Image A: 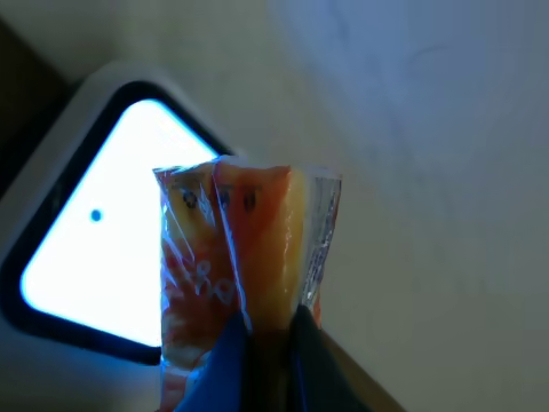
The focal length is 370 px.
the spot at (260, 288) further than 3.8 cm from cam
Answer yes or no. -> yes
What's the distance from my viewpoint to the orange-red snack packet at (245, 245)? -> 8.3 cm
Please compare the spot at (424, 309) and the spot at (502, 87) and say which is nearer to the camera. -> the spot at (502, 87)
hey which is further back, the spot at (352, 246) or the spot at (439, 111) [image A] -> the spot at (352, 246)
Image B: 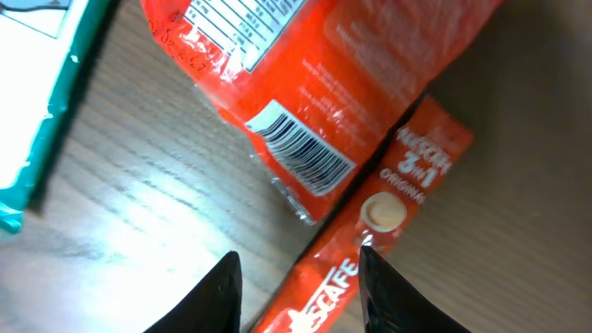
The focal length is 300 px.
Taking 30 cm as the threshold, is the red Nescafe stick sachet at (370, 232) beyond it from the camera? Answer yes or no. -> no
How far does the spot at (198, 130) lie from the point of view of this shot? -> 13.1 cm
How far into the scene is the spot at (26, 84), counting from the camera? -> 11.3 cm
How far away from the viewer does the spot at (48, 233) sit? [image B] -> 13.0 cm
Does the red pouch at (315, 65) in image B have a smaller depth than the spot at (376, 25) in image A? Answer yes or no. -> yes
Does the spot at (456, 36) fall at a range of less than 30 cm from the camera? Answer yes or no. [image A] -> yes
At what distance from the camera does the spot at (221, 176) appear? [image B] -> 13.4 cm
